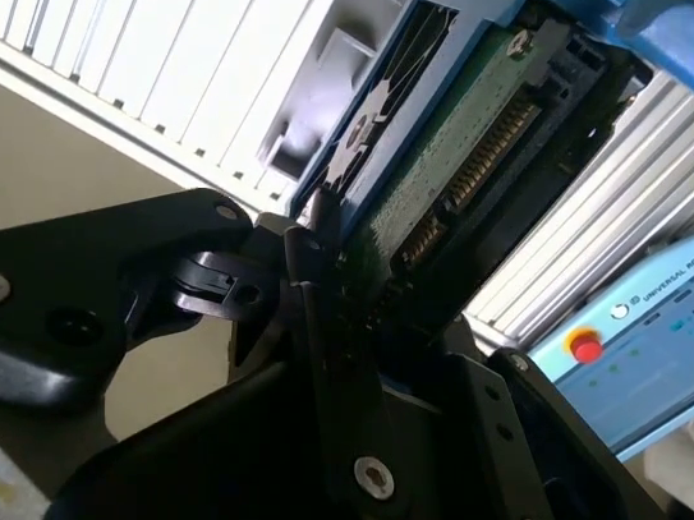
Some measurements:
Query: Is the gap between the camera and the light-blue pendant smaller than 0.87 m? Don't guess: give "null" if it isn't shown.
Result: yes
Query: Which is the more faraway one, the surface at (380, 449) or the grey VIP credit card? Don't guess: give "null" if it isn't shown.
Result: null
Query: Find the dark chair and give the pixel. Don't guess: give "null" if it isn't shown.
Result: null
Query: Which is more close to camera, the surface at (643, 510) or the surface at (111, 504)?
Result: surface at (111, 504)
